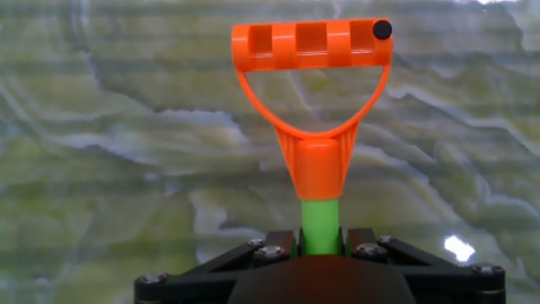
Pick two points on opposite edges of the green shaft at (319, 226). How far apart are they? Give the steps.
Actual size ≈ 1.1 cm
Edges: (302, 227), (338, 226)
Size in the image = sqrt((338 - 302)^2 + (227 - 226)^2) = 36 px
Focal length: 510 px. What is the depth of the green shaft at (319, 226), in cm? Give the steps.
Distance from the camera = focal length * actual size / size in the image = 510 * 1.1 / 36 = 15.6 cm
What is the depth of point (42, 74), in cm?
33.7
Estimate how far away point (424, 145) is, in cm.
36.0
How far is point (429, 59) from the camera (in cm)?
37.4
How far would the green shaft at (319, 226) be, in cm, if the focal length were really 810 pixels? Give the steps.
Distance from the camera = focal length * actual size / size in the image = 810 * 1.1 / 36 = 24.8 cm
